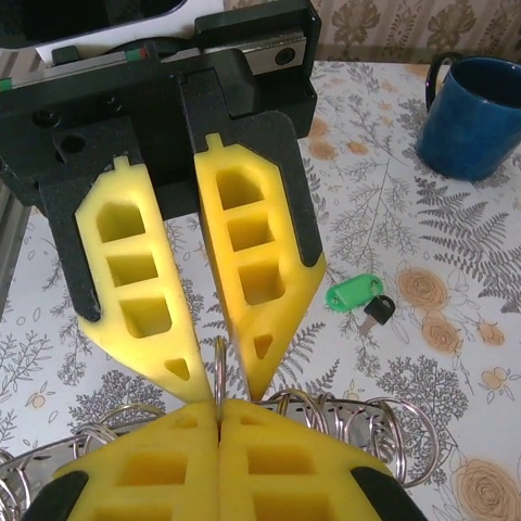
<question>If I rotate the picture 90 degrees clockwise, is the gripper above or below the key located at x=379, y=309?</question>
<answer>Above.</answer>
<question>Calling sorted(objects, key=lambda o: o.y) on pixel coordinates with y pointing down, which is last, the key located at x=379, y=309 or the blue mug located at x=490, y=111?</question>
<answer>The key.</answer>
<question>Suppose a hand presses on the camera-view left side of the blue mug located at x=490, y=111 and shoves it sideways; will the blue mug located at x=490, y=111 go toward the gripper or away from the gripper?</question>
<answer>Away from the gripper.</answer>
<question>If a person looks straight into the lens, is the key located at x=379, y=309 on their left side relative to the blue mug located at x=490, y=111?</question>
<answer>No.</answer>
